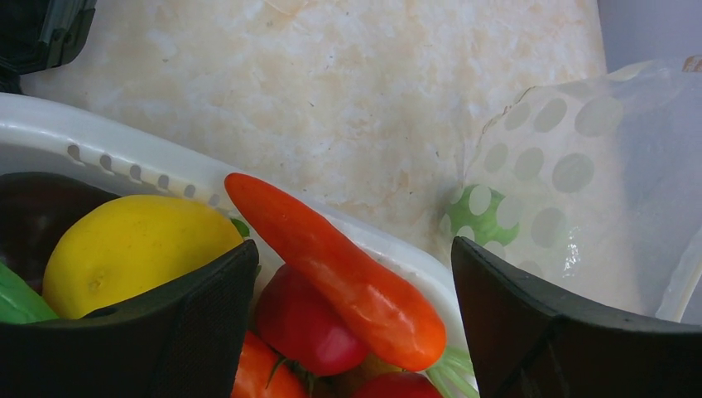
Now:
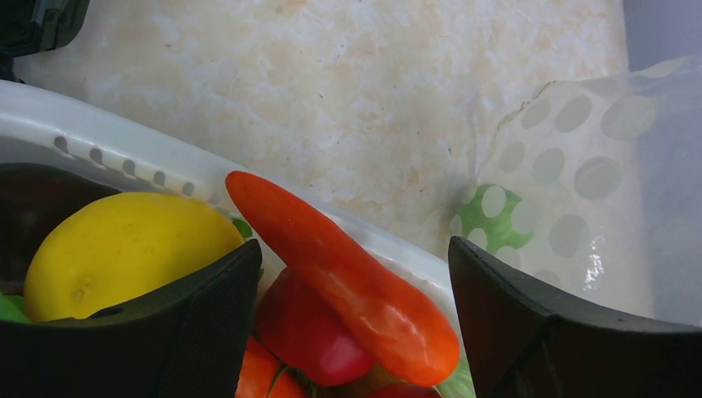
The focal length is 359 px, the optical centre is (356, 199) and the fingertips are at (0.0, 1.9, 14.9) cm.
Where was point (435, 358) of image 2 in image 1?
[424, 343]
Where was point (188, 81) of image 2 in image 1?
[184, 94]
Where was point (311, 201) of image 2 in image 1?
[304, 200]
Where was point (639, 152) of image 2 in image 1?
[609, 148]
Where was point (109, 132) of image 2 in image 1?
[117, 139]
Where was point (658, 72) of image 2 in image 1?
[623, 76]
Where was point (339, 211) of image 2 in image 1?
[332, 211]
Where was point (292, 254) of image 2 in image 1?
[287, 247]
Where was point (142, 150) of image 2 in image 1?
[148, 155]
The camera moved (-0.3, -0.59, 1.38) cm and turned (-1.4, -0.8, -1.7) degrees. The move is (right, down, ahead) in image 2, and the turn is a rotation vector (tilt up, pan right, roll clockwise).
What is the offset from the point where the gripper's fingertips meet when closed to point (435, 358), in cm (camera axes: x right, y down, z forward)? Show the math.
Match in image 1: (424, 343)
Lens distortion: small
Corrected for the turn = (424, 343) rotated by (1.4, 0.8, 1.7) degrees = (424, 335)
Parallax in y = 335 - 358 = -23 px
Pixels from centre = 335 - 199 = 136 px
Depth = (focal length * move down - pixels from centre * move ahead) / parallax = (359 * (-0.59) - 136 * 1.38) / (-23) = (-211.81 - 187.68) / (-23) = -399.49 / (-23) = 17.4 cm
Right of the camera = (x - centre x) * depth / focal length = (435 - 356) * 17.4 / 359 = 3.8 cm
Down from the camera = (y - centre y) * depth / focal length = (358 - 199) * 17.4 / 359 = 7.7 cm
From the fingertips = (right, down, depth) - fingertips = (3.8, 7.7, 17.4) - (0.0, 1.9, 14.9) = (3.8, 5.8, 2.5) cm
Would the fingertips close on that exact spot? no
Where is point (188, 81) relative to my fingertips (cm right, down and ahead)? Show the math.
Match in image 1: (184, 94)
Lens distortion: small
Corrected for the turn = (184, 94) rotated by (1.4, 0.8, 1.7) degrees = (192, 80)
Parallax in x = 192 - 188 = 4 px, too small to triangulate
Depth ≈ 28.7 cm
Right of the camera ≈ -13.6 cm
Down from the camera ≈ -9.5 cm
From the fingertips = (right, down, depth) - fingertips = (-13.6, -9.5, 28.7) - (0.0, 1.9, 14.9) = (-13.6, -11.4, 13.8) cm
Would the fingertips close on that exact spot? no
